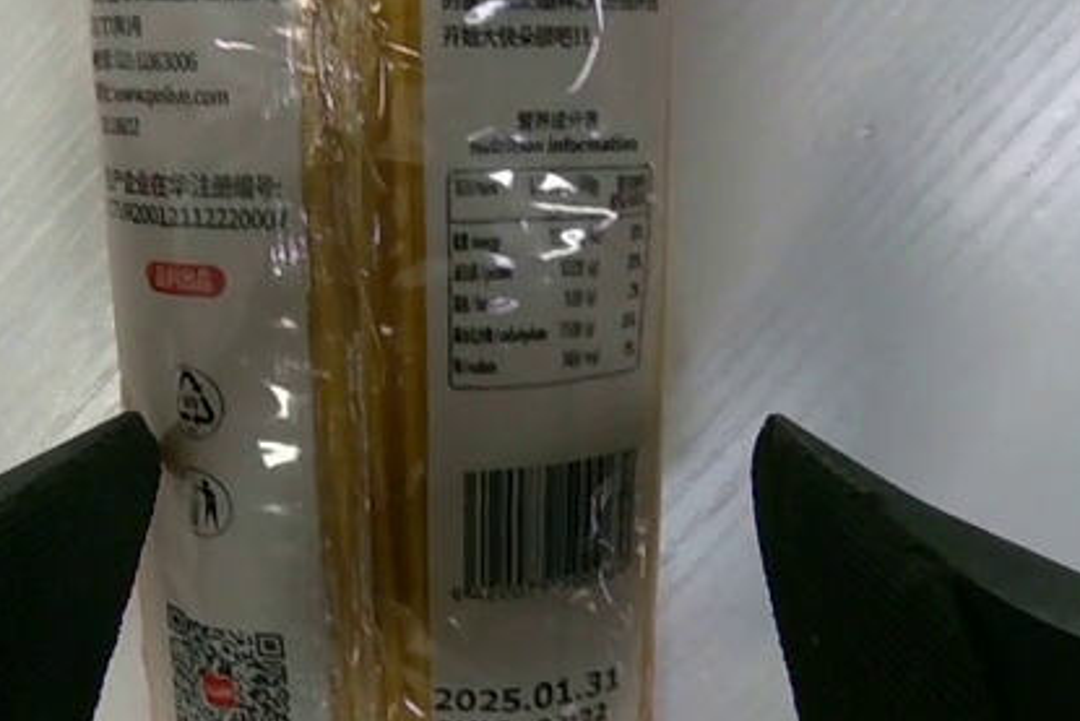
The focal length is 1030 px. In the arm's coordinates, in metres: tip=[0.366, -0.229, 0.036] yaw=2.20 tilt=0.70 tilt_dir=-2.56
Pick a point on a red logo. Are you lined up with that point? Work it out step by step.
Red logo: at (167, 279)
Going straight down, the gripper lands at: (447, 431)
Offset right in the image ≈ -0.039 m
Offset up in the image ≈ 0.023 m
Image right, in the arm's axes = (cos(yaw), sin(yaw)) = (cos(2.20), sin(2.20)) = (-0.589, 0.808)
Image up, in the arm's axes = (-sin(yaw), cos(yaw)) = (-0.808, -0.589)
Move = offset right × image right + offset up × image up = -0.039 × (-0.589, 0.808) + 0.023 × (-0.808, -0.589) = (0.004, -0.045) m
New position = tip + move = (0.366, -0.229) + (0.004, -0.045) = (0.370, -0.274) m
Length of the move = √(0.004² + (-0.045)²) = 0.045 m
Lined up (within 0.02 m)? 0.045 ≥ 0.02, so no
